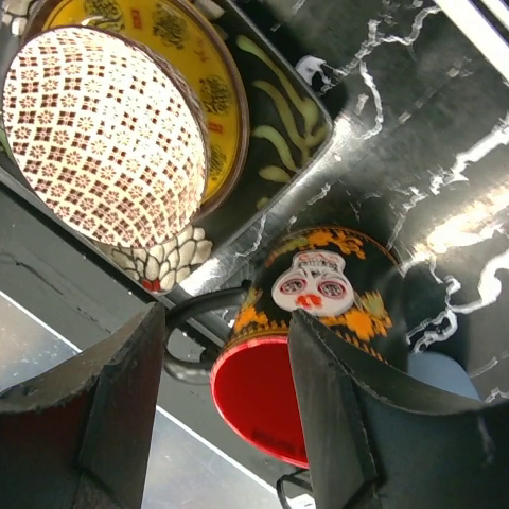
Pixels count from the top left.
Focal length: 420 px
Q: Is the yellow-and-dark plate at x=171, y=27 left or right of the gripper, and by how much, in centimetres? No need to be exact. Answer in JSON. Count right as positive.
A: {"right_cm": -3}
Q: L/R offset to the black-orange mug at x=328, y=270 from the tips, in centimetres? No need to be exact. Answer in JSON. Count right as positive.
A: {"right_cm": 6}
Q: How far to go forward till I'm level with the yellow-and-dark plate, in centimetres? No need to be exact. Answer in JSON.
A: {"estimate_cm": 16}
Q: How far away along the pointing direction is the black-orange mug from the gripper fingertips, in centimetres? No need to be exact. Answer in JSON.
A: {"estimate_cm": 6}
